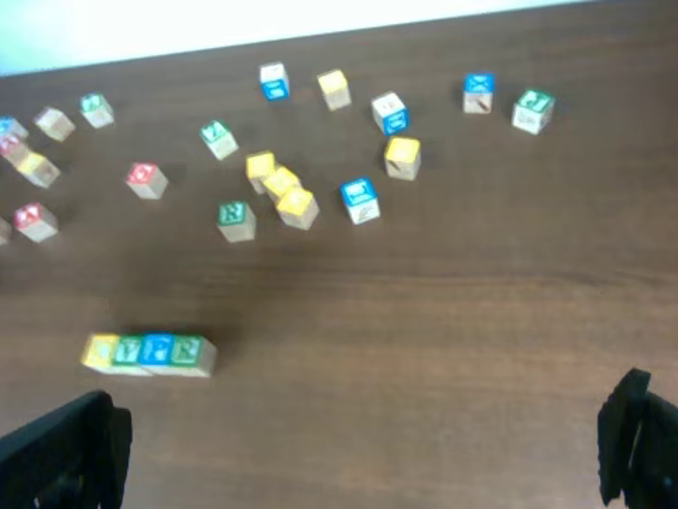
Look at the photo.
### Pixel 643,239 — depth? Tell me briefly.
Along the camera's viewing axis, pixel 643,239 is 42.7 cm out.

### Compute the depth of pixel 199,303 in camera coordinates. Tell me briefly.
The camera sees pixel 199,303 at a depth of 48.1 cm.

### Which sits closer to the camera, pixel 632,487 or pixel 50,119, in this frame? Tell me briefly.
Looking at pixel 632,487 and pixel 50,119, the camera sits closer to pixel 632,487.

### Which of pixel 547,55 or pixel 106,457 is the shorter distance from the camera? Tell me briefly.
Depth-wise, of pixel 547,55 and pixel 106,457, the nearer is pixel 106,457.

